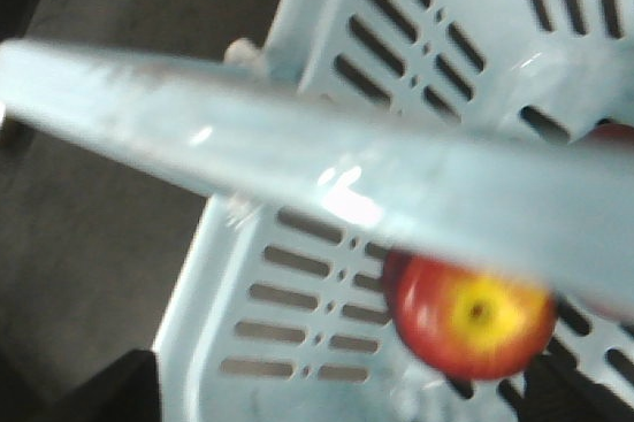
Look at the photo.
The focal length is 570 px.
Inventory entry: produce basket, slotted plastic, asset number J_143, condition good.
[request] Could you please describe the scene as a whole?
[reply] A pale blue plastic basket with slotted openings is seen from close above, and its handle crosses the view out of focus. Round red fruit, resembling apples, lies inside the basket. A dark, plain surface is visible outside it.
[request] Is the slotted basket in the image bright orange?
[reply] No, the basket is pale blue.
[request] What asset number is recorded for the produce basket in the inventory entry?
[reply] The recorded asset number is J_143.
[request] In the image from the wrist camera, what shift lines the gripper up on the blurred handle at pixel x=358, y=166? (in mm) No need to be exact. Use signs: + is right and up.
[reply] +1, +52
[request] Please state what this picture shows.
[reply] The picture shows a close view of red, apple-like fruit inside a light blue slotted basket with a blurred handle in the foreground.
